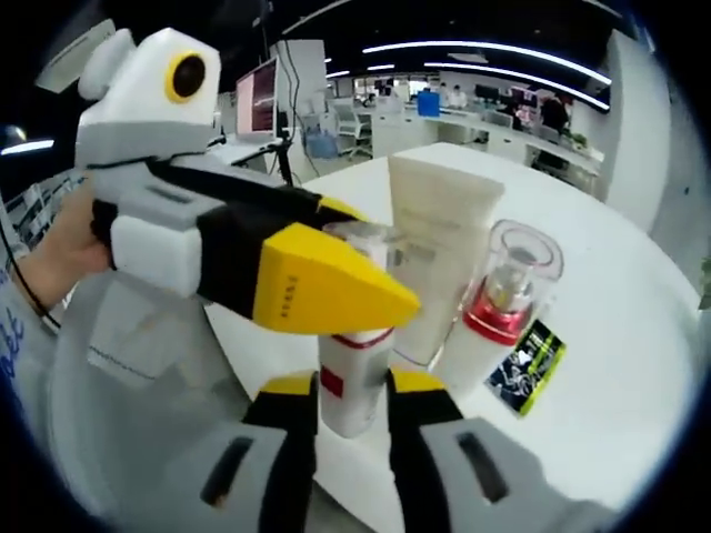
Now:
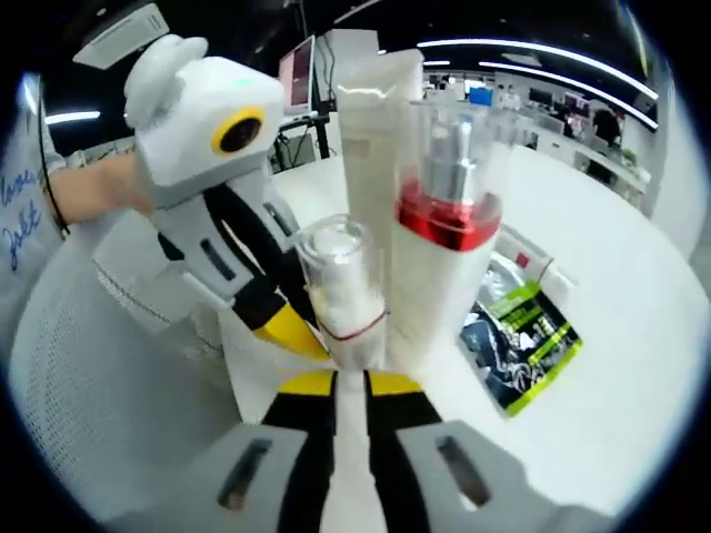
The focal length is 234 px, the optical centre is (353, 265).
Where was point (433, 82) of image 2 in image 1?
[378, 87]
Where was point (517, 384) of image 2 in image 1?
[522, 391]
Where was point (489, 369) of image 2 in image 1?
[500, 385]
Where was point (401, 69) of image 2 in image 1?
[485, 197]
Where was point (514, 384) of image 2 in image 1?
[521, 392]
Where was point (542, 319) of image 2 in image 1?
[532, 335]
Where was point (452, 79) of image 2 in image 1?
[396, 82]
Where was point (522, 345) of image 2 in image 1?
[521, 361]
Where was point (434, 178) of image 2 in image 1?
[503, 301]
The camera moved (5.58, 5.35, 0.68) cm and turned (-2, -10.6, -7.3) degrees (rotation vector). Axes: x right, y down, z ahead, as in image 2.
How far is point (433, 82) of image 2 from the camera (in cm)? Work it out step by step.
Match in image 1: (378, 87)
Lens distortion: too large to triangulate
Estimated depth ≈ 369.8 cm
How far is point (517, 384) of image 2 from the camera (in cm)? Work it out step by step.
Match in image 1: (522, 391)
Lens distortion: too large to triangulate
Estimated depth ≈ 12.7 cm
